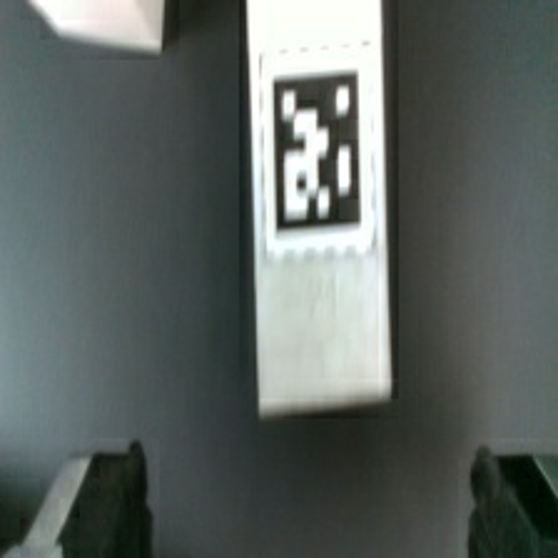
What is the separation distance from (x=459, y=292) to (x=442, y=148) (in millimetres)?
25

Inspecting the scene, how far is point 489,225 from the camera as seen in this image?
12.1 cm

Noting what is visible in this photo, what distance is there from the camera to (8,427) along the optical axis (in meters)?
0.114

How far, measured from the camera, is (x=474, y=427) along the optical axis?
0.120m

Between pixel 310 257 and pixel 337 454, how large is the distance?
0.046 m

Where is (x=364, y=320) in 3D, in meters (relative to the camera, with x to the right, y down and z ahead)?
(0.018, 0.006, 0.087)

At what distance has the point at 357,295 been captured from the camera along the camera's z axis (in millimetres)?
87

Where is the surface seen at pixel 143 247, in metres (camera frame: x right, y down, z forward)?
(-0.041, -0.004, 0.116)

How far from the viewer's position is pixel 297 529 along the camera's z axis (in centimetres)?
11.7

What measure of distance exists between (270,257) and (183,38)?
55mm

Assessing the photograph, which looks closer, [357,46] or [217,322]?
[357,46]

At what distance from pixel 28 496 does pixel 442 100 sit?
0.139m

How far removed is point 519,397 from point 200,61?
112mm

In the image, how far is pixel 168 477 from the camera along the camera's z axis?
0.379 feet

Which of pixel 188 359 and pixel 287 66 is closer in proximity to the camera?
pixel 287 66

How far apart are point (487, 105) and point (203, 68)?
0.284ft

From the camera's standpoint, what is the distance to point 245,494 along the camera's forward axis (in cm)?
11.6

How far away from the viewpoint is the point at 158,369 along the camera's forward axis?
0.116 meters

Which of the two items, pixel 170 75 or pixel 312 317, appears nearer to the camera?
pixel 312 317

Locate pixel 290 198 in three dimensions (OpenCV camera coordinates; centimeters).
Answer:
(0.2, -1.0, 8.6)

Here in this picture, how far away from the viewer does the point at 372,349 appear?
87mm
